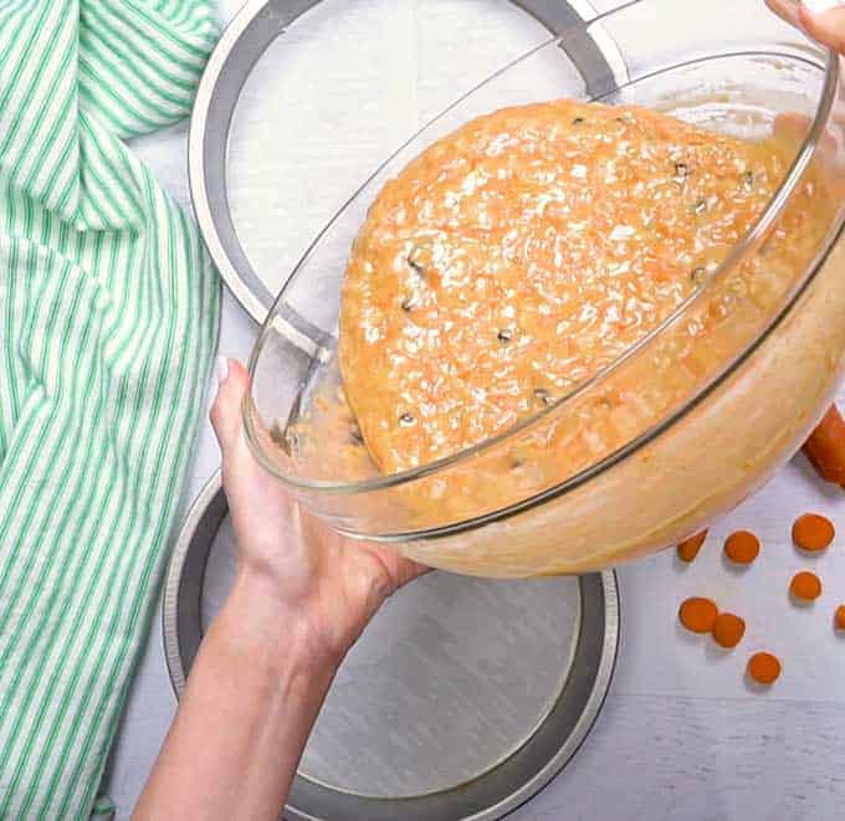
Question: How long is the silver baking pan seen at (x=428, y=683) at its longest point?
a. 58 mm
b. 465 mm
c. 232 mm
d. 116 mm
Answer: c.

